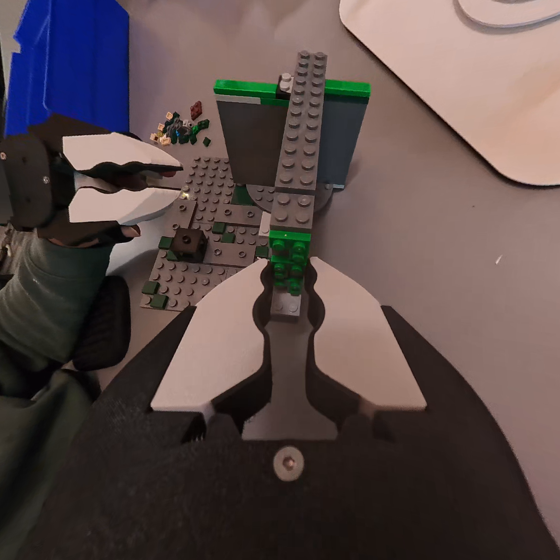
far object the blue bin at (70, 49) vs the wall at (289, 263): blue bin
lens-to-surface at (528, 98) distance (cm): 13.4
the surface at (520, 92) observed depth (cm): 13.6
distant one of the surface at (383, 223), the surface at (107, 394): surface at (383, 223)
